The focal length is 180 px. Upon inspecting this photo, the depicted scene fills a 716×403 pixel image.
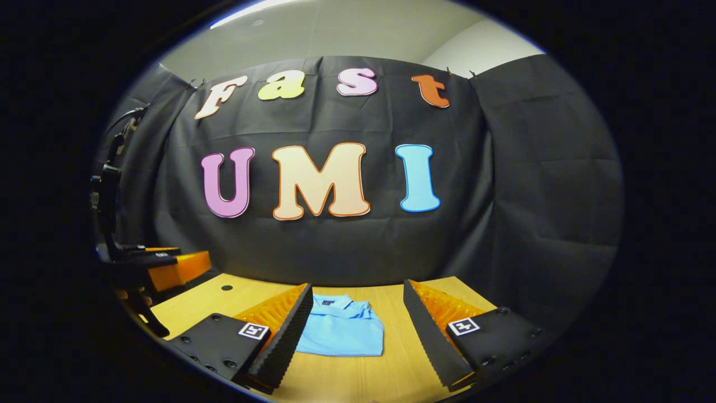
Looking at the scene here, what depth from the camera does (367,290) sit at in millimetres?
621

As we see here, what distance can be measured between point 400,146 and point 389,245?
1.460 ft

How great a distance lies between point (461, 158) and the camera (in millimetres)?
691

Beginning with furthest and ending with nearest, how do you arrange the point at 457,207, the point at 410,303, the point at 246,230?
the point at 457,207 > the point at 246,230 > the point at 410,303

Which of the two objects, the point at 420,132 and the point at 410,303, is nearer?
the point at 410,303

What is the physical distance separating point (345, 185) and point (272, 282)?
562mm

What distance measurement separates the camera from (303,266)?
2.091 ft

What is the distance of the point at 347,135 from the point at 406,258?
1.966 ft

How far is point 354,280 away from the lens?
658 mm

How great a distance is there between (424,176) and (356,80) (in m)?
0.636

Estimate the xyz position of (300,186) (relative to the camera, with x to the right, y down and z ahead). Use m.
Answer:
(-0.202, -0.079, 0.600)

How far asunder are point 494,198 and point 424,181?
0.440 m

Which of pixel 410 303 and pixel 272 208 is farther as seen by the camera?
pixel 272 208

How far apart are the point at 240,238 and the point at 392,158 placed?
71.0 cm

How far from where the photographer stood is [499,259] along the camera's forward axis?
66.5 cm

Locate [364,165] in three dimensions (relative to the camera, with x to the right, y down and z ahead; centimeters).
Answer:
(2.3, -16.8, 64.7)

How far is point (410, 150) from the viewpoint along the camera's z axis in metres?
0.666

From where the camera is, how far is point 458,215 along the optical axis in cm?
68.7

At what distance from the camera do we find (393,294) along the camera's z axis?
580 mm

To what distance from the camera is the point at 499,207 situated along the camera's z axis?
68.1cm

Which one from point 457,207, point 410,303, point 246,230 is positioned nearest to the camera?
point 410,303

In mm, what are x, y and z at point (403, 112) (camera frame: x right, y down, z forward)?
(202, -475, 683)
